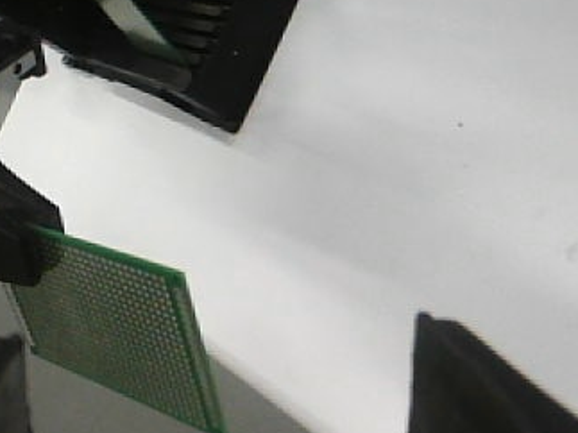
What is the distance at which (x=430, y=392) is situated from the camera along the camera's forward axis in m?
0.11

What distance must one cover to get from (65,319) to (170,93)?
0.839 ft

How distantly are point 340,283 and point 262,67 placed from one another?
0.454 feet

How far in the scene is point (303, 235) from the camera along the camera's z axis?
42.3cm

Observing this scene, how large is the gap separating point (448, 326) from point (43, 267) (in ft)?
0.52

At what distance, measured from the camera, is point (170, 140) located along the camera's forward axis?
1.684ft

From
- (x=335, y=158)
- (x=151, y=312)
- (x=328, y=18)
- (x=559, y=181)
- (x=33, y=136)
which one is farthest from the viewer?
(x=33, y=136)

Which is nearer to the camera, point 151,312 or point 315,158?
point 151,312

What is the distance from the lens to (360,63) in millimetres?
432

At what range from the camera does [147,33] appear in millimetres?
469

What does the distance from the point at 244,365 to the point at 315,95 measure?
138 millimetres

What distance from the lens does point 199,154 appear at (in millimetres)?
492

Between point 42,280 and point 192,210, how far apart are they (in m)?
0.23

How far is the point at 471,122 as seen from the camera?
0.38 m

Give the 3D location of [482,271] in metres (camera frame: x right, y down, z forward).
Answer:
(0.075, 0.021, 0.356)

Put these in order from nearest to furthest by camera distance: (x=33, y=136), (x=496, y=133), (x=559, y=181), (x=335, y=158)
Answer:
(x=559, y=181), (x=496, y=133), (x=335, y=158), (x=33, y=136)

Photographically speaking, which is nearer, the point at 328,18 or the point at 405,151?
the point at 405,151

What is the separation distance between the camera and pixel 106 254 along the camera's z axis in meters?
0.22

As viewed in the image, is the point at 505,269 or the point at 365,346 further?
the point at 365,346

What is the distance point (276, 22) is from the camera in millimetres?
473

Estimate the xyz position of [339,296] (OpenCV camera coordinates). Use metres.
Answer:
(0.022, 0.035, 0.399)

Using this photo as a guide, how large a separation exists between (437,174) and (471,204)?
0.02m

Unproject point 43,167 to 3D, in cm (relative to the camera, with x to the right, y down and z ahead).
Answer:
(-17.1, -3.4, 60.1)
